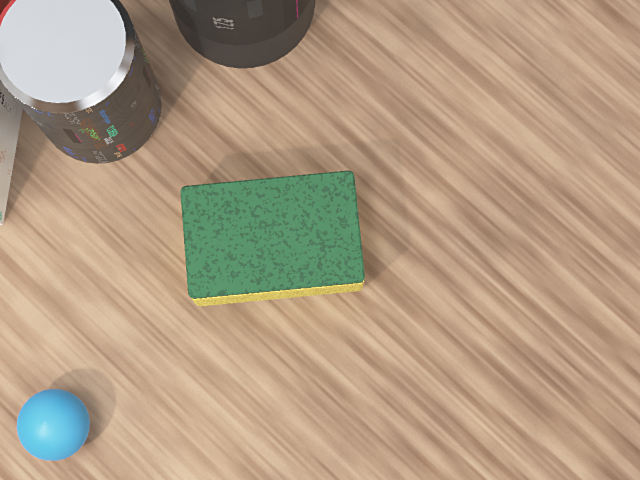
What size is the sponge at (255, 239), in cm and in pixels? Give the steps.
Real span ~ 9.8 cm
Edges: (184, 246), (359, 230)
Span in pixels = sqrt((359 - 184)**2 + (246 - 230)**2) = 176 px
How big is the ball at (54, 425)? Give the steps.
Real span ~ 3.9 cm
Edges: (17, 425), (89, 425)
Span in pixels = 89 - 17 = 72 px
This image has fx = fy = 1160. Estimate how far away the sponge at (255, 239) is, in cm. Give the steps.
Depth = focal length * real span / span in pixels = 1160 * 9.8 / 176 = 64.6 cm
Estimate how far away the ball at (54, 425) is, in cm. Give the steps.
Depth = focal length * real span / span in pixels = 1160 * 3.9 / 72 = 62.8 cm
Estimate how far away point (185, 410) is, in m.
0.668
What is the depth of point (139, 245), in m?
0.687
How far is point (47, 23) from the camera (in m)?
0.597
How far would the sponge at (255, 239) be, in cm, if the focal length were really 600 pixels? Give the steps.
Depth = focal length * real span / span in pixels = 600 * 9.8 / 176 = 33.4 cm
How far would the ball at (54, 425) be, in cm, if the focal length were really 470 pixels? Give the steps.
Depth = focal length * real span / span in pixels = 470 * 3.9 / 72 = 25.5 cm
